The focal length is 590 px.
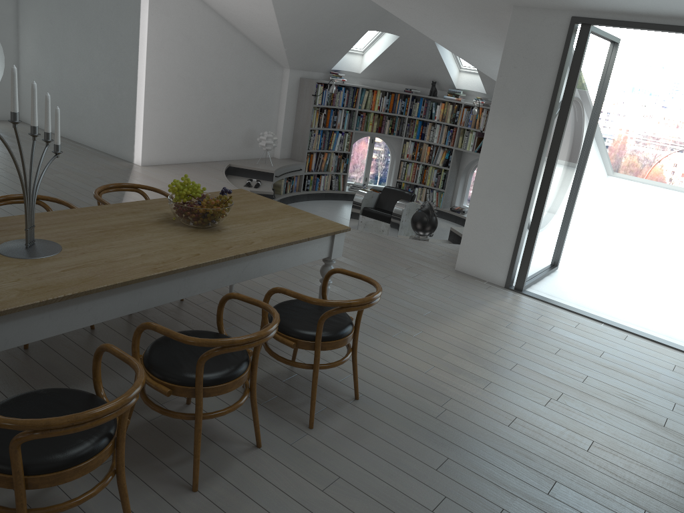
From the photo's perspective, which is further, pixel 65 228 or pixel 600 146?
pixel 600 146

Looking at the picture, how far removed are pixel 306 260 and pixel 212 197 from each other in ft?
2.19

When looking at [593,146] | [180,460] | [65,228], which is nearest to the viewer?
[180,460]

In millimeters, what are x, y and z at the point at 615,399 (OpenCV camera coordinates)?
(1761, 1037, 3811)

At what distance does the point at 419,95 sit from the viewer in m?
10.3

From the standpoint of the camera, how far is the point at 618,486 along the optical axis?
2.97 meters

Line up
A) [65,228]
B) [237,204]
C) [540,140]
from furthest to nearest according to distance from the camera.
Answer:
[540,140]
[237,204]
[65,228]

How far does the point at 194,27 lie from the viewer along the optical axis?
806cm

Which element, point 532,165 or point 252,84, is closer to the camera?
point 532,165

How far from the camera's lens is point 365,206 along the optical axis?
8855mm

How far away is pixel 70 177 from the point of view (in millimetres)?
6957

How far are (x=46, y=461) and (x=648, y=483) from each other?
2816 millimetres

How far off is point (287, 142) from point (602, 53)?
13.1m

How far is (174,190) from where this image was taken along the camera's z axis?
10.7ft

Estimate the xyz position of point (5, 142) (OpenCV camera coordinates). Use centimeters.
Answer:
(-133, -38, 234)

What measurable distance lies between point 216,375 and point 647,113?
21.2 metres

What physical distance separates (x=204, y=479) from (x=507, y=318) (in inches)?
119

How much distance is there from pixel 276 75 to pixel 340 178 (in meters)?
2.16

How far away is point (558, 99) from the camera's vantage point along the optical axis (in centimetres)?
505

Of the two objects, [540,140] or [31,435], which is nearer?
[31,435]

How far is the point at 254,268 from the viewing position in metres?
3.23

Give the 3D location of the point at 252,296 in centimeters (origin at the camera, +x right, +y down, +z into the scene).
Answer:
(-68, 44, 450)

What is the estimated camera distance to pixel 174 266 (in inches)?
108
